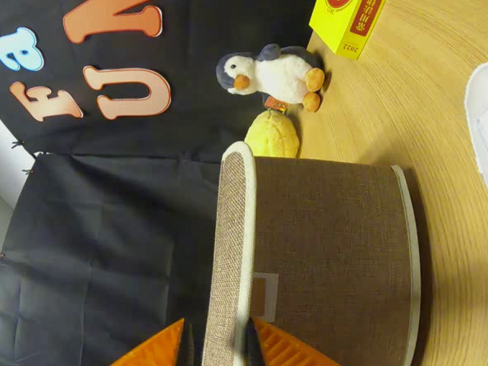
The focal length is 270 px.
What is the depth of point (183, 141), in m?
1.12
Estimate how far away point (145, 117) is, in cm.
97.6
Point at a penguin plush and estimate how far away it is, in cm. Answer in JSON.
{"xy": [271, 74], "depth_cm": 45.6}
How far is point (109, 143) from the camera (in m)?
1.18
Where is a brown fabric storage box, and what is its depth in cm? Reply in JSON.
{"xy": [337, 265], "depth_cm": 16.6}
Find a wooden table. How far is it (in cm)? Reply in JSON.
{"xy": [417, 108], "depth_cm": 21.0}
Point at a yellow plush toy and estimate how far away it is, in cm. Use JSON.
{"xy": [271, 135], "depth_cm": 55.9}
